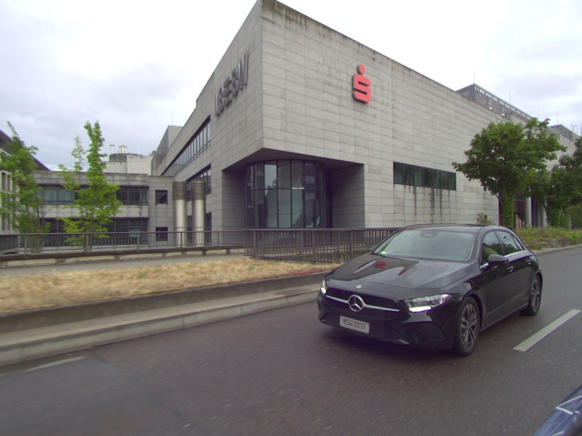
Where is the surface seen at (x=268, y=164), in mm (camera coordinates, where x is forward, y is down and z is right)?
(23051, -3065, -1343)

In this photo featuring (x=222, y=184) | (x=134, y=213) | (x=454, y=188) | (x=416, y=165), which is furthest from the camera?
(x=134, y=213)

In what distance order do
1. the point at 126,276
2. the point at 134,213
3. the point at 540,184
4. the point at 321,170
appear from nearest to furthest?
the point at 126,276 < the point at 321,170 < the point at 540,184 < the point at 134,213

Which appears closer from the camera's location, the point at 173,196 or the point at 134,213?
the point at 173,196

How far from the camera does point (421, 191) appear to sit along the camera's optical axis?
30.2 meters

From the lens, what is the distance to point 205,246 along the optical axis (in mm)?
17472

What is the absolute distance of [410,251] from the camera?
6533mm

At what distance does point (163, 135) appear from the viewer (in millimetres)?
59709

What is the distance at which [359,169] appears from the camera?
25.7 metres

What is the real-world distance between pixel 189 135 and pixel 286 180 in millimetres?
18142

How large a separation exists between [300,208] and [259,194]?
298 cm

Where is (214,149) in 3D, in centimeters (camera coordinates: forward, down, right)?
(2841, -490, -570)

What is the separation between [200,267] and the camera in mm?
9964

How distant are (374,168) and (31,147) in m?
19.5

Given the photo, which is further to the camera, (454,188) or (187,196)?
(454,188)

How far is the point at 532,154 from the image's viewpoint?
1023 inches

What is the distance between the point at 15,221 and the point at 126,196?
28.2 m

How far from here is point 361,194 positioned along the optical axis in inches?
1003

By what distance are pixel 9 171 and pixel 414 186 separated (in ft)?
83.4

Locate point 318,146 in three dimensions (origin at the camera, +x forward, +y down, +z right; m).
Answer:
(21.95, -3.87, 1.50)

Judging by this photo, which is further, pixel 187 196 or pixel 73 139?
pixel 187 196

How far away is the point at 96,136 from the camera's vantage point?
19.0 metres

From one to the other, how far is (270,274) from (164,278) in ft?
6.51
